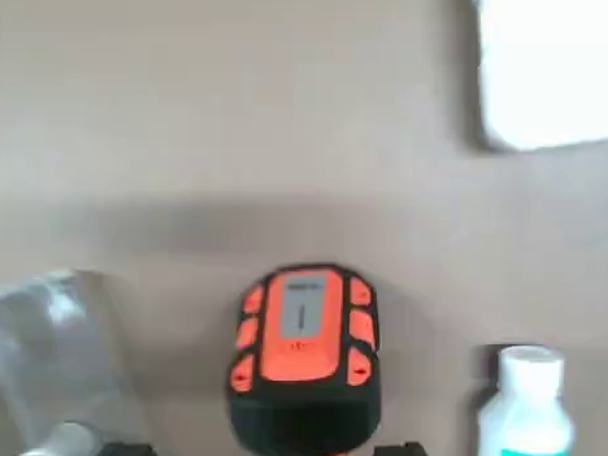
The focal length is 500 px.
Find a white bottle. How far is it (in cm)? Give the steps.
Pixel: (525, 429)
Endpoints: (479, 444), (569, 449)
Span in the image = √((569 − 479)² + (449 − 444)²) = 90 px
Actual span ≈ 3.8 cm
Depth = focal length × actual span ÷ span in the image = 500 × 3.8 ÷ 90 = 21.1 cm
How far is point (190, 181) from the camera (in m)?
0.233
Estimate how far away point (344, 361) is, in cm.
17.2
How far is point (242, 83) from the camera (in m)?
0.221
